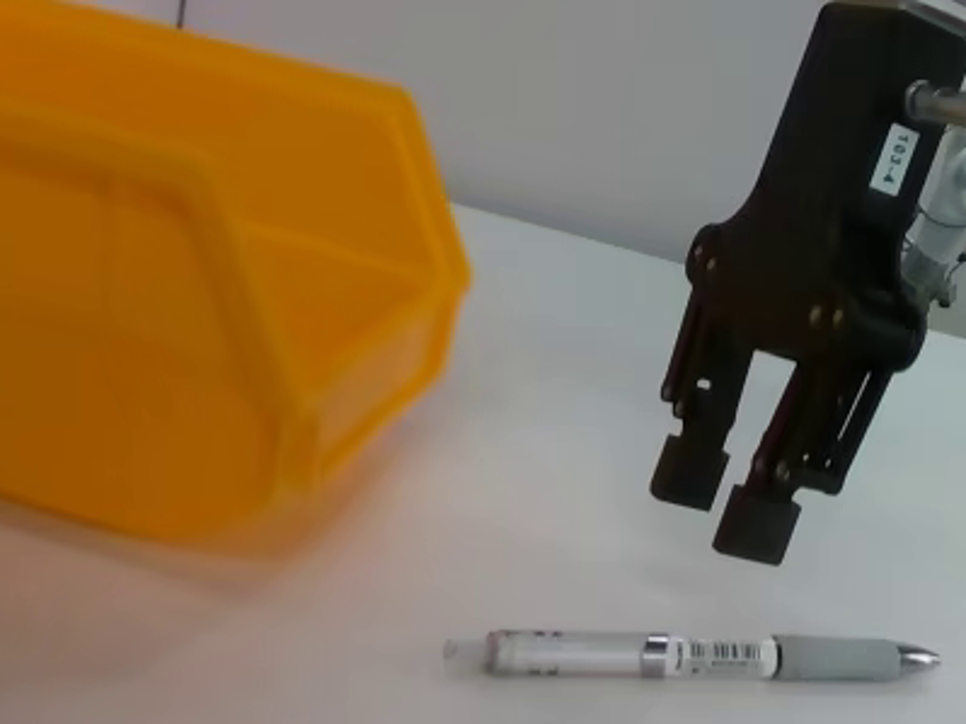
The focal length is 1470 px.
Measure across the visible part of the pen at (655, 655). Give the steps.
Physical size ≈ 14.8 cm
Edges: (446, 652), (937, 660)
Apparent size = √((937 − 446)² + (660 − 652)²) = 491 px
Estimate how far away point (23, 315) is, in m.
0.400
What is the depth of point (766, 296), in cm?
38.0
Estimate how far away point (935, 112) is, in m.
0.372
